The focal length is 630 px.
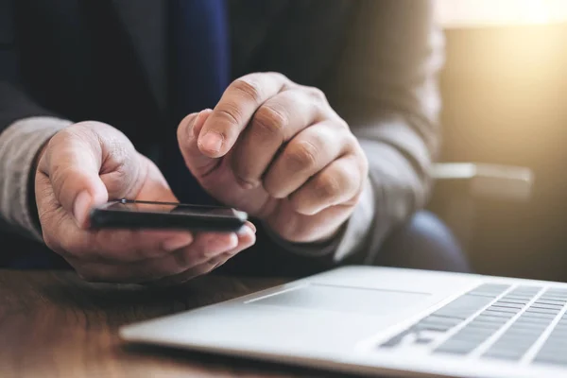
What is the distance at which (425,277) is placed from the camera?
47cm

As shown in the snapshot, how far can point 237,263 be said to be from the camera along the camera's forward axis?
671mm

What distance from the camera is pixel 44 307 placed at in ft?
1.23

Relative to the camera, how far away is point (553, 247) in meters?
1.34

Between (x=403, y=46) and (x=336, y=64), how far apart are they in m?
0.09

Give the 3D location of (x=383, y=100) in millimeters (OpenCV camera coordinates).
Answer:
(135, -119, 853)

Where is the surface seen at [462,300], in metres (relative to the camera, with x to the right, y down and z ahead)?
(0.11, 0.07, 0.37)

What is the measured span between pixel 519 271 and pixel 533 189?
0.59 ft

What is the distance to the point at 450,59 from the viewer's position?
4.69 ft

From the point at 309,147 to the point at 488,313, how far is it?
158 mm

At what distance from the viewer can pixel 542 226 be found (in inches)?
52.2

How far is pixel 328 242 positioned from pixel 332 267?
0.04 m

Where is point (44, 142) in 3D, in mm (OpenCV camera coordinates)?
(-175, -34, 463)

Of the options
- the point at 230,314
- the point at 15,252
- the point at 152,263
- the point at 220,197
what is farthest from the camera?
the point at 15,252

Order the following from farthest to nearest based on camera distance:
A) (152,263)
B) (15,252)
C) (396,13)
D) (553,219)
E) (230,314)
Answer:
1. (553,219)
2. (396,13)
3. (15,252)
4. (152,263)
5. (230,314)

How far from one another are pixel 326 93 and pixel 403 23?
0.14m

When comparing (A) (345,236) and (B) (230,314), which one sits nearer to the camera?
(B) (230,314)

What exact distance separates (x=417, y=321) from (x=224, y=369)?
99mm

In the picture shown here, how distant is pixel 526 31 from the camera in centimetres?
137

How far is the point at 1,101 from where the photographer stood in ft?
2.03

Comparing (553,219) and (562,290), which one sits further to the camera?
(553,219)

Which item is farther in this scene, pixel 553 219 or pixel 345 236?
pixel 553 219

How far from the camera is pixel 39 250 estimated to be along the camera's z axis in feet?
2.18
